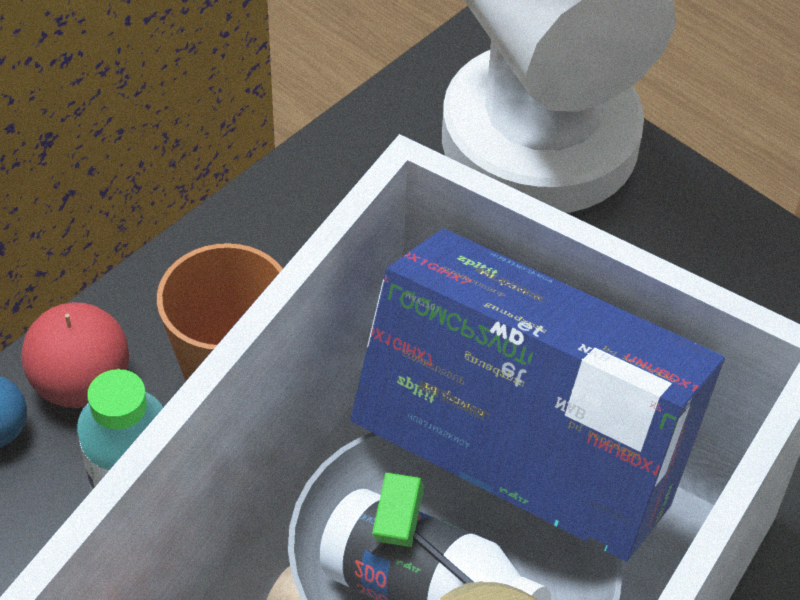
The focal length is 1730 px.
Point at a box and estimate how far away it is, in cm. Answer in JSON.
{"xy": [533, 390], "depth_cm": 86.1}
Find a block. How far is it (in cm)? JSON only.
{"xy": [398, 509], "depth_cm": 84.9}
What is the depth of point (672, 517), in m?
0.990
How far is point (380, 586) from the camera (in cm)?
86.6
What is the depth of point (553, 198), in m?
1.114
